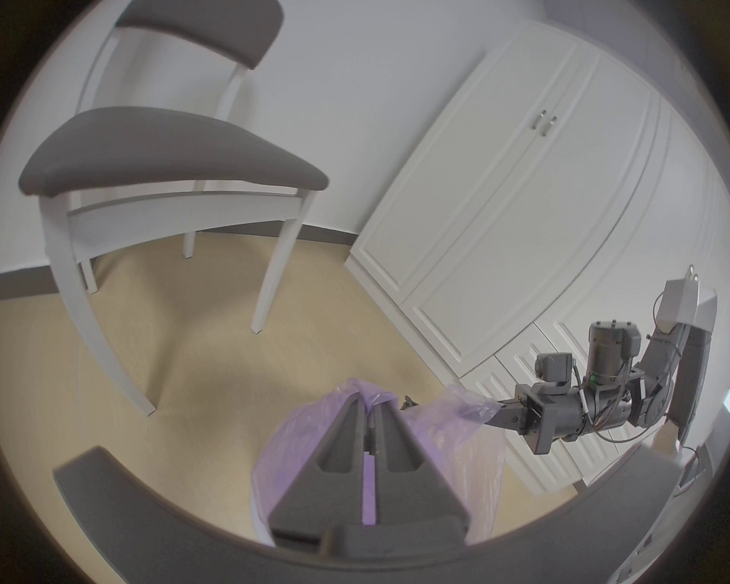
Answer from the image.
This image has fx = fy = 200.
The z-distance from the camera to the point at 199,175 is 4.4 in.
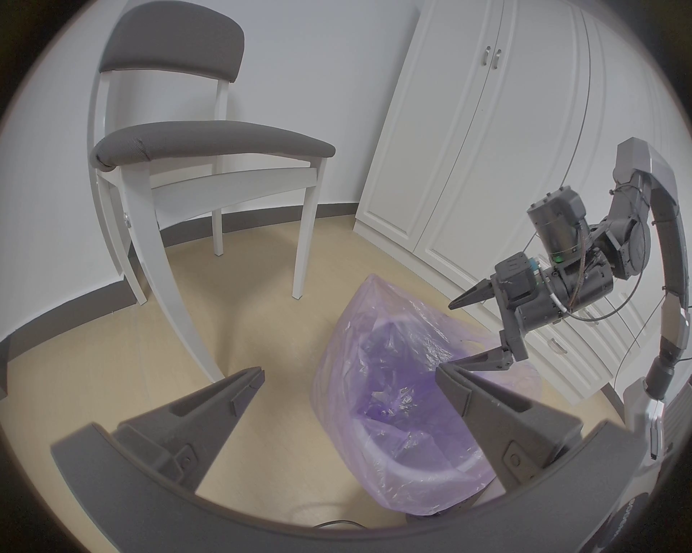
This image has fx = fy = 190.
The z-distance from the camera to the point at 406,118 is 26.1 in.
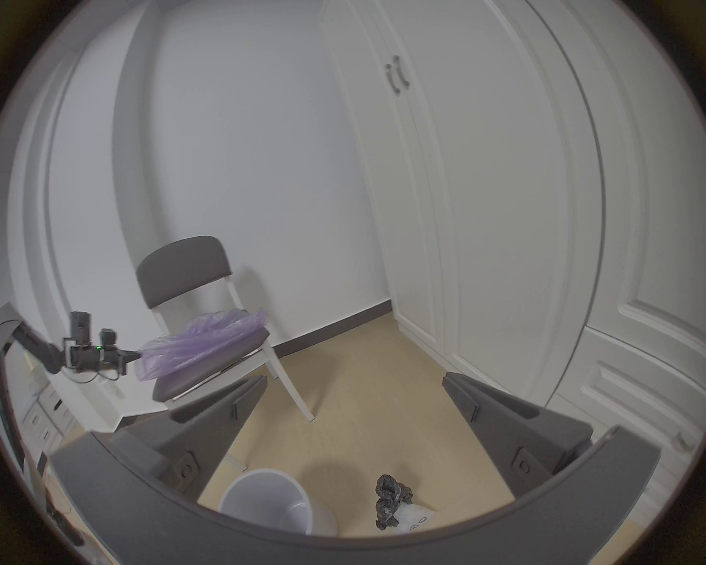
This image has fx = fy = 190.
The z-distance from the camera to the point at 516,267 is 12.4 in.
